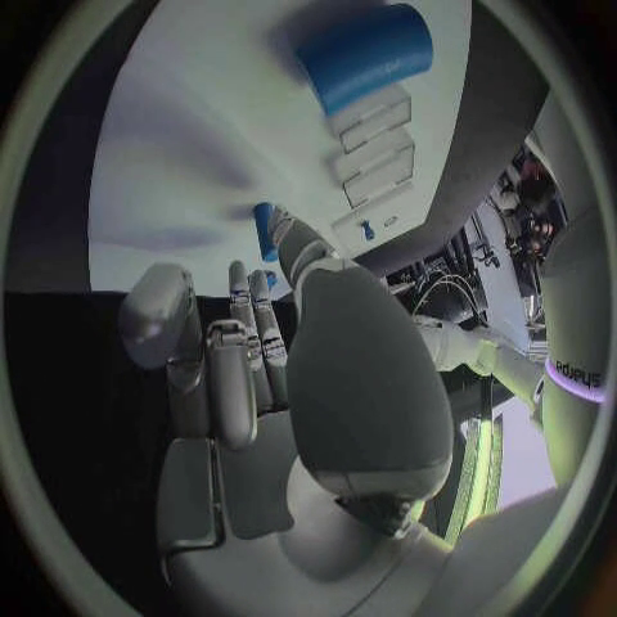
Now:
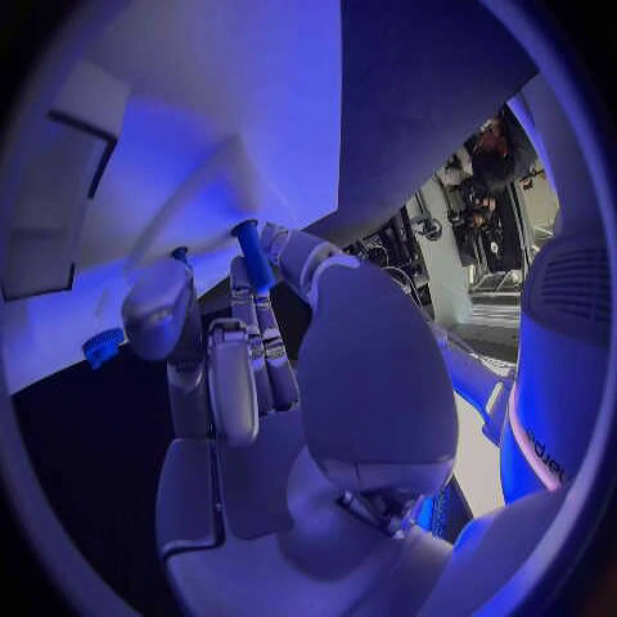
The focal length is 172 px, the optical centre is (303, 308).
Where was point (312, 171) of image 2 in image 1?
[422, 198]
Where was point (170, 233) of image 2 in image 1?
[372, 210]
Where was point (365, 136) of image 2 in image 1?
[445, 183]
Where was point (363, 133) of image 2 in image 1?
[444, 181]
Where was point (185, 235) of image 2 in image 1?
[374, 214]
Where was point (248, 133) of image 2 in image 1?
[413, 180]
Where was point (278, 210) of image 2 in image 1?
[403, 216]
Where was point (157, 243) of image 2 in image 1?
[364, 212]
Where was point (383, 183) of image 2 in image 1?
[450, 207]
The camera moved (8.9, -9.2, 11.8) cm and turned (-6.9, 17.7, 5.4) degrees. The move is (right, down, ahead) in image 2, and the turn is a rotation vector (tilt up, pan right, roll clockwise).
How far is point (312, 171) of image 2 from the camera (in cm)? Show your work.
Match in image 1: (422, 198)
Lens distortion: too large to triangulate
Depth ≈ 10.6 cm
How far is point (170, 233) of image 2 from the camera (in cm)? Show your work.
Match in image 1: (372, 210)
Lens distortion: too large to triangulate
Depth ≈ 7.6 cm
